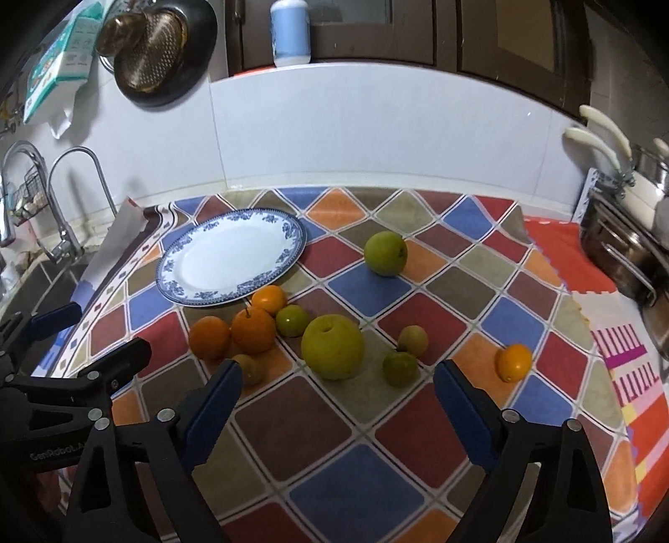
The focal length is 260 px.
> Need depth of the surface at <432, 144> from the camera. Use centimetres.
About 34.7 centimetres from the camera.
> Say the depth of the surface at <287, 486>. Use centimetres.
Estimated at 13.7 centimetres.
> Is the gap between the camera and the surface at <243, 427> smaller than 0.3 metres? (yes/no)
yes
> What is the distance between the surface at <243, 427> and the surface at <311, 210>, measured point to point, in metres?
About 0.327 metres.
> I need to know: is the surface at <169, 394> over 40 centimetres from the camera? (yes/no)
no
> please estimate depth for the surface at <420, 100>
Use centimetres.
That's 30.0 centimetres.
